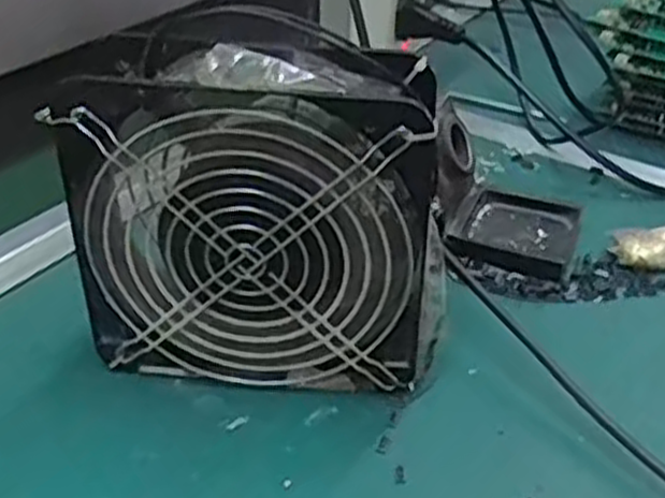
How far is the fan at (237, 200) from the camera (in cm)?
38.0
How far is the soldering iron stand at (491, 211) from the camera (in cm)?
49.9
